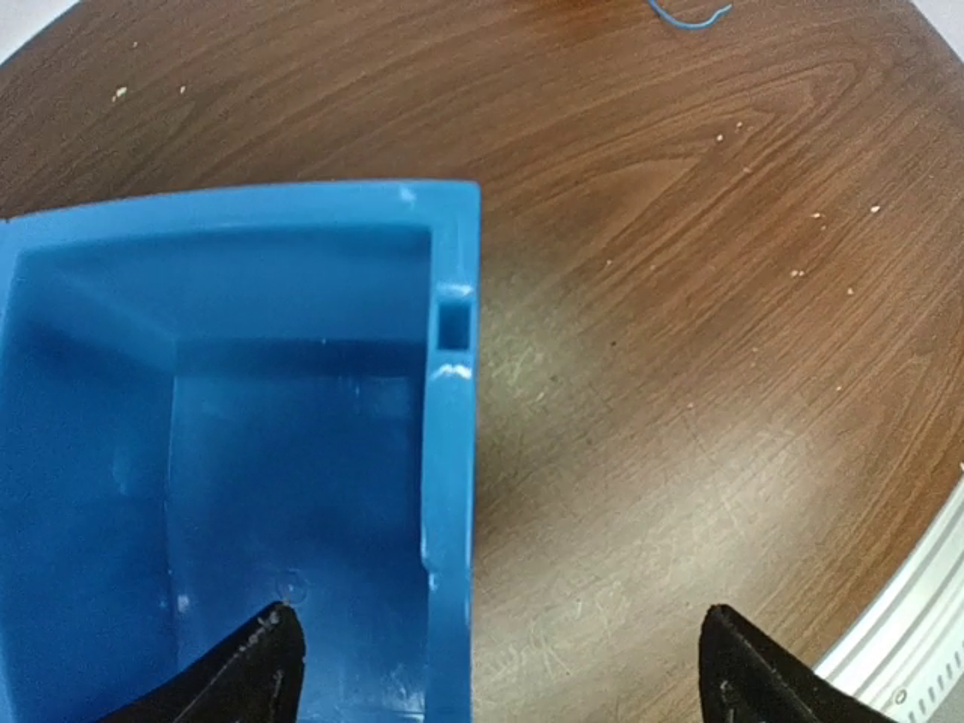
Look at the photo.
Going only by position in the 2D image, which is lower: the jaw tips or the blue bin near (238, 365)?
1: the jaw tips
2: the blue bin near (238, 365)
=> 1
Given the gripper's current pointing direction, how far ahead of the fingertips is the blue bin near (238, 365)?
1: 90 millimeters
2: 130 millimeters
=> 2
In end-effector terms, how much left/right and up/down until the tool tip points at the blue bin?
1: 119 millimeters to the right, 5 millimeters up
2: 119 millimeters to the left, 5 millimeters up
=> 2
